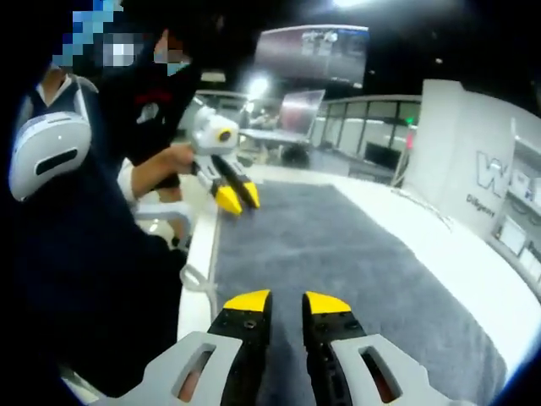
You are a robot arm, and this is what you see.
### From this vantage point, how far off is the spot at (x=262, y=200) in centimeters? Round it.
It's roughly 37 cm from the lens.

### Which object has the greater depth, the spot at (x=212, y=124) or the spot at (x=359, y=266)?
The spot at (x=212, y=124), by depth.

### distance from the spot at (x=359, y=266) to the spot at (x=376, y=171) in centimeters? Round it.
That's roughly 253 cm.

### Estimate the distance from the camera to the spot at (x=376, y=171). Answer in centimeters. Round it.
Somewhere near 231 cm.

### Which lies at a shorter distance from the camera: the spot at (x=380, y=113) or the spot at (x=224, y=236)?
The spot at (x=224, y=236), I think.

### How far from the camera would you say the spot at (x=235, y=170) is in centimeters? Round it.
Approximately 31 cm.

